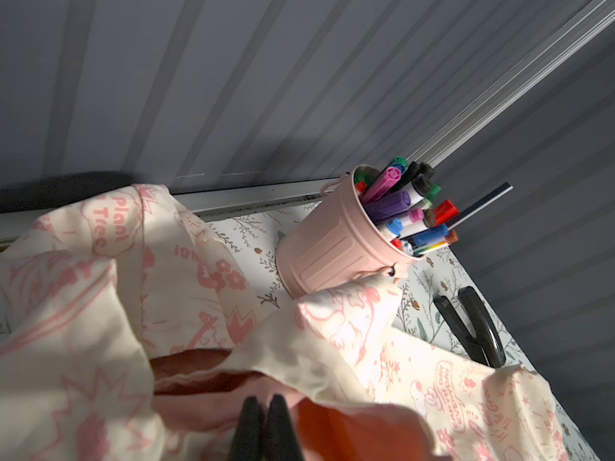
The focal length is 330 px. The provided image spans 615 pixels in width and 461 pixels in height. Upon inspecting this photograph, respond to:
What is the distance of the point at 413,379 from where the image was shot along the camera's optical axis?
1.258 feet

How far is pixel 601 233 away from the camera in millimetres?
583

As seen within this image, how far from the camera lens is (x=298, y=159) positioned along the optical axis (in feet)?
1.41

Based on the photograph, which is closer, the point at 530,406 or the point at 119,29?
the point at 119,29

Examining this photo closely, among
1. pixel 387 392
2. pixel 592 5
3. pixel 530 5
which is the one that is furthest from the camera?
pixel 592 5

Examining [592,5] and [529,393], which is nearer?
[529,393]

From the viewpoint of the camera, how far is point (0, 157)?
0.19 metres

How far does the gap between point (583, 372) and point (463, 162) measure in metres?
0.38

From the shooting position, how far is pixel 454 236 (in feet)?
0.94

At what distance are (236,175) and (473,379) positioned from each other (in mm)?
365

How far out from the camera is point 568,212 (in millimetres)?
603

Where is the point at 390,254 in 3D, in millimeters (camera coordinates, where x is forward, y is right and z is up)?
(279, 64, -17)

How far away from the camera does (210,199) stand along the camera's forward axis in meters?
0.35

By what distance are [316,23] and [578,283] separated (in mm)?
602

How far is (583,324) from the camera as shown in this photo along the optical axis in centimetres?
61.5

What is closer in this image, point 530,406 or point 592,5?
point 530,406

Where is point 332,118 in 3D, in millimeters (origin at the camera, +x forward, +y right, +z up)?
(392, 26, 121)

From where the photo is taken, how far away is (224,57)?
226 millimetres

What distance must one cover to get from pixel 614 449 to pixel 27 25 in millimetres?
888

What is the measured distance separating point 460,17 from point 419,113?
172 mm

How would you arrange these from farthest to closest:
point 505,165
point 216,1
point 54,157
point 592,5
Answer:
point 505,165, point 592,5, point 54,157, point 216,1

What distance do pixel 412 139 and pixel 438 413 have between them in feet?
1.36

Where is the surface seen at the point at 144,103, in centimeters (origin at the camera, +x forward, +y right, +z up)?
(21.7, -11.4, 8.3)
